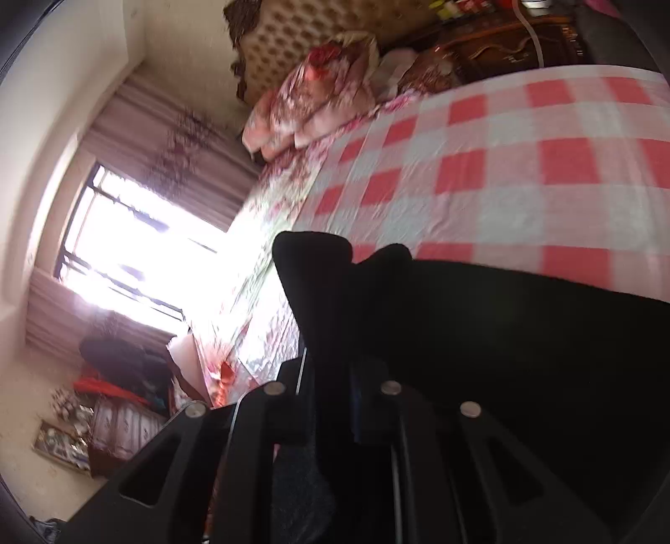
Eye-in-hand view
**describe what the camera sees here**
A tilted view of a bedroom, with a dark gripper in front of a bed and daylight coming in on the left.

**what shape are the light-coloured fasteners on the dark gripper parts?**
They're round.

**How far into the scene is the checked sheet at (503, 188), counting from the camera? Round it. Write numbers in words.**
eighteen centimetres

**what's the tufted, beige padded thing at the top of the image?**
a headboard

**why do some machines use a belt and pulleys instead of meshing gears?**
Belts run quietly, absorb shock and can link shafts that are far apart.

